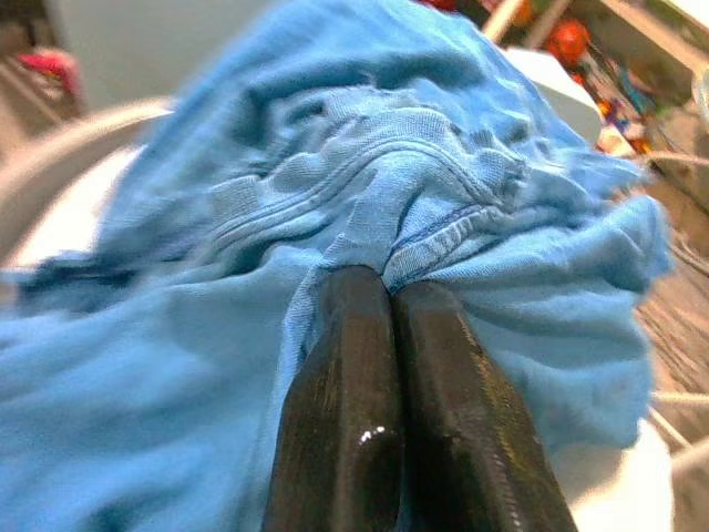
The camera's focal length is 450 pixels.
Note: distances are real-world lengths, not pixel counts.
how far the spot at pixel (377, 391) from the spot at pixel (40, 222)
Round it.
0.21 metres

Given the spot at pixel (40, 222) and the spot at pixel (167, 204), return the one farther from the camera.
The spot at pixel (40, 222)

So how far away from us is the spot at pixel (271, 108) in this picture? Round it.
0.16 metres

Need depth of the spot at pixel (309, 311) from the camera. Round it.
0.10 metres

